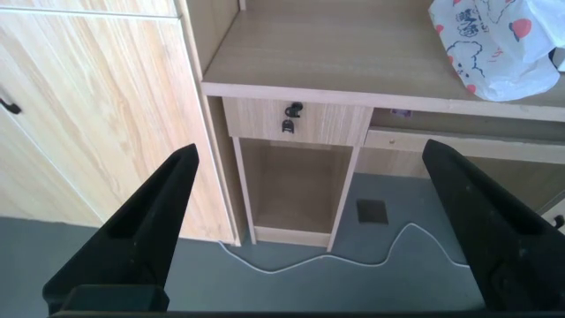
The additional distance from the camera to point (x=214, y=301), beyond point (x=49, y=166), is 14.6 centimetres.
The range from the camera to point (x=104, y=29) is 41.9 centimetres.
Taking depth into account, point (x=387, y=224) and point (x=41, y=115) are 97.6 centimetres apart.
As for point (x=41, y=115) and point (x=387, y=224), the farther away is point (x=387, y=224).
